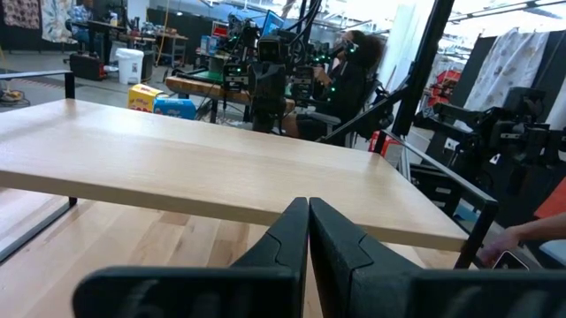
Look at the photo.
Operator: How far apart are the point at (207, 173) and the point at (75, 165) in real space, point to point?
[A] 2.0 inches
[B] 1.1 inches
[C] 3.4 inches
[D] 5.9 inches
Robot: [C] 3.4 inches
Operator: Estimate depth: the point at (207, 173).
[A] 13.9 inches
[B] 8.7 inches
Robot: [B] 8.7 inches
Operator: Is the point at (424, 287) or is the point at (340, 189) the farther one from the camera?
[A] the point at (424, 287)
[B] the point at (340, 189)
Robot: [B] the point at (340, 189)
Operator: Say which is more distant from the camera: the point at (333, 193) or the point at (75, 165).
[A] the point at (75, 165)
[B] the point at (333, 193)
Robot: [B] the point at (333, 193)
Operator: If I'm looking through this camera, how far away is the point at (401, 183)?
[A] 7.4 inches
[B] 11.5 inches
[C] 18.0 inches
[D] 4.7 inches
Robot: [B] 11.5 inches
Operator: Tell me the distance between the point at (333, 193) and the point at (424, 287).
[A] 7.9 inches
[B] 13.9 inches
Robot: [A] 7.9 inches
Operator: Find the depth of the point at (132, 62).
[A] 187.1 inches
[B] 329.8 inches
[C] 1025.2 inches
[D] 581.5 inches
Robot: [A] 187.1 inches
